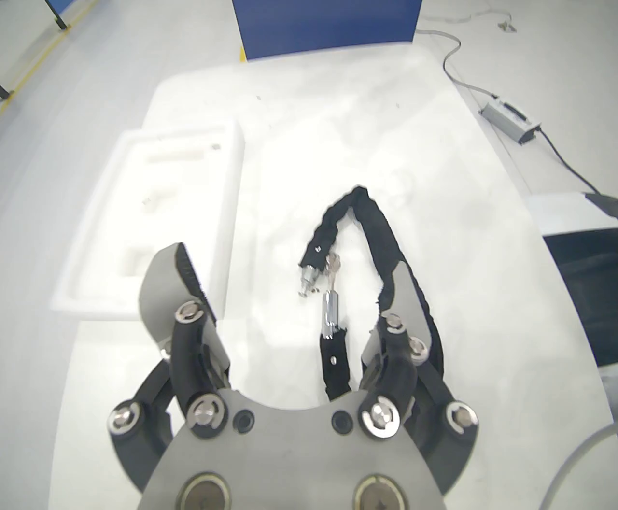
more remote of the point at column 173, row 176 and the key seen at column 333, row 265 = point at column 173, row 176
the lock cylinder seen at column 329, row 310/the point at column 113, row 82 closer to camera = lock cylinder seen at column 329, row 310
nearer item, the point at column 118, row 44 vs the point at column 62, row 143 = point at column 62, row 143
